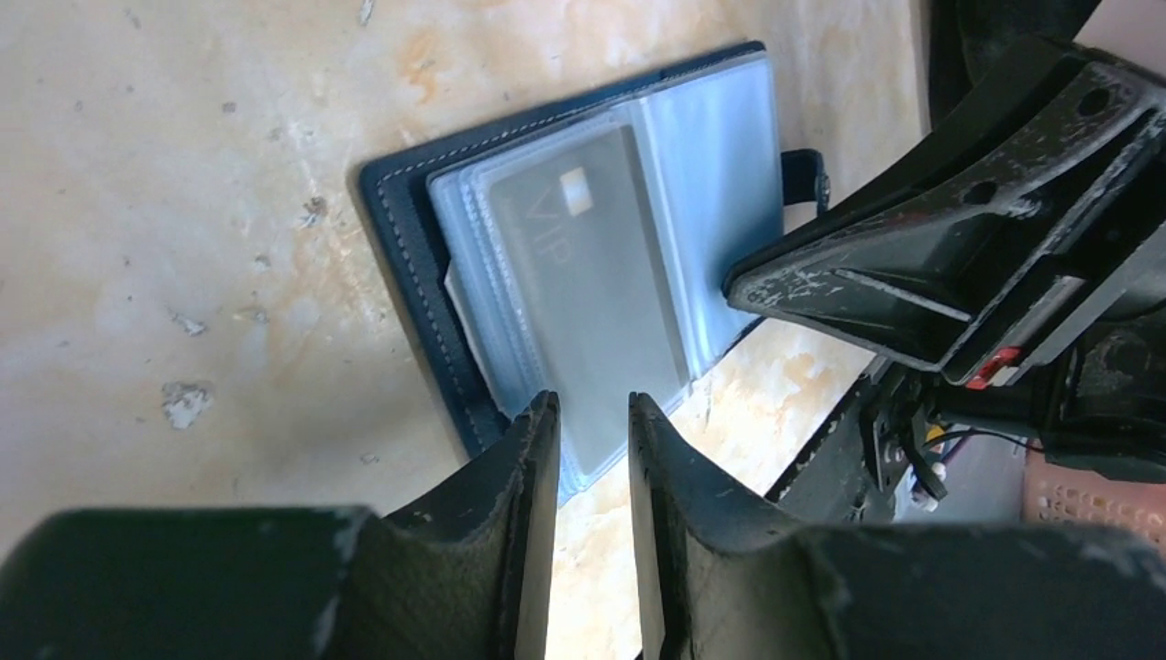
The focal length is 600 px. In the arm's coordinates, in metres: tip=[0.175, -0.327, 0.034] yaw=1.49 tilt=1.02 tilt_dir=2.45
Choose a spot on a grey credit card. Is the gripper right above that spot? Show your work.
Grey credit card: at (591, 304)
Where the gripper would land: (560, 399)
Gap right in the picture ≈ 0.011 m
Gap up in the picture ≈ 0.025 m
Picture right, in the arm's axes = (cos(yaw), sin(yaw)) = (cos(1.49), sin(1.49)) = (0.081, 0.997)
Picture up, in the arm's axes = (-sin(yaw), cos(yaw)) = (-0.997, 0.081)
Move = gap right × picture right + gap up × picture up = 0.011 × (0.081, 0.997) + 0.025 × (-0.997, 0.081) = (-0.024, 0.013) m
Goal = tip + move = (0.175, -0.327) + (-0.024, 0.013) = (0.151, -0.314) m
Length of the move = √((-0.024)² + 0.013²) = 0.027 m
Lined up (within 0.02 m)? 0.027 ≥ 0.02, so no
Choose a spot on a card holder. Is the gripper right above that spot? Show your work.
Card holder: at (400, 234)
Where the gripper would land: (560, 399)
Gap right in the picture ≈ -0.042 m
Gap up in the picture ≈ 0.042 m
Picture right, in the arm's axes = (cos(yaw), sin(yaw)) = (cos(1.49), sin(1.49)) = (0.081, 0.997)
Picture up, in the arm's axes = (-sin(yaw), cos(yaw)) = (-0.997, 0.081)
Move = gap right × picture right + gap up × picture up = -0.042 × (0.081, 0.997) + 0.042 × (-0.997, 0.081) = (-0.045, -0.038) m
Goal = tip + move = (0.175, -0.327) + (-0.045, -0.038) = (0.130, -0.365) m
Length of the move = √((-0.045)² + (-0.038)²) = 0.059 m
Lined up (within 0.02 m)? 0.059 ≥ 0.02, so no
